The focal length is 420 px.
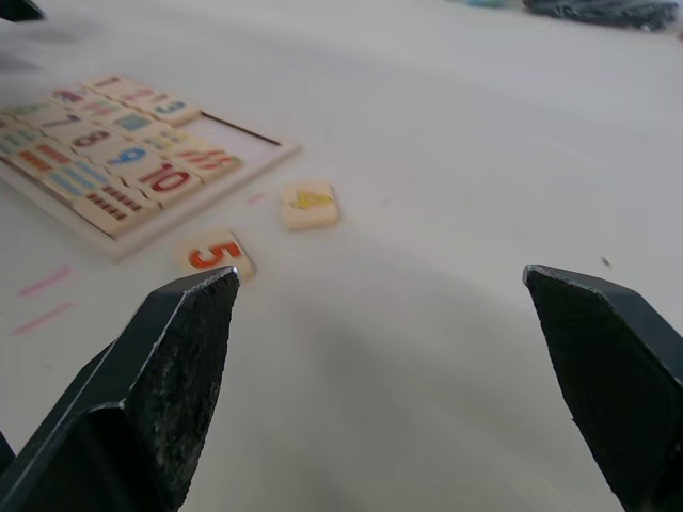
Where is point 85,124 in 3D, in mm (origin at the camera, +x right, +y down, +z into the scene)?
(-166, -85, 271)

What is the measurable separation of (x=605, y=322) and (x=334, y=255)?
12.7 centimetres

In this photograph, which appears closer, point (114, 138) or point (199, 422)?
point (199, 422)

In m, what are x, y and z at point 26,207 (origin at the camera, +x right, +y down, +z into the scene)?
(-0.160, -0.024, 0.210)

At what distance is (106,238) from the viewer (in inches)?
7.62

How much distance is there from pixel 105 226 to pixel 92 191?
32 millimetres

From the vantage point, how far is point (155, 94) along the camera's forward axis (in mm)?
307

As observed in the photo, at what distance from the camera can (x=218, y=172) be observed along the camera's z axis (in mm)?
232

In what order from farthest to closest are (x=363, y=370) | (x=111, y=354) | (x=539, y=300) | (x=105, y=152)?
(x=105, y=152), (x=363, y=370), (x=539, y=300), (x=111, y=354)

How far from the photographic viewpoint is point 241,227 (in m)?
0.202

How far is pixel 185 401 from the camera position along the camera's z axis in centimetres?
7.0

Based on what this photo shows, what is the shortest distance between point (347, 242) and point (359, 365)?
65 mm

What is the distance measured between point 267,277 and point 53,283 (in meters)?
0.090

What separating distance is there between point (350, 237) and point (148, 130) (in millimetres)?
161

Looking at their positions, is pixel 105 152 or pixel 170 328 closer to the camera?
pixel 170 328

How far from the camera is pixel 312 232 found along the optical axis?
200 mm

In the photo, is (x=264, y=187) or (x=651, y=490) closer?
(x=651, y=490)

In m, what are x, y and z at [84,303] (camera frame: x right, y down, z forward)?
(-0.103, 0.020, 0.167)

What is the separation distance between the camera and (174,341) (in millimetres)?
67

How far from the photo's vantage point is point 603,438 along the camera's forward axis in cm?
7.2

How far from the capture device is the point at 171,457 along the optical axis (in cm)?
6.5

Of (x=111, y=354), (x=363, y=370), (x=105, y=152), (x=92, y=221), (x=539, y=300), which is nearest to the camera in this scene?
(x=111, y=354)
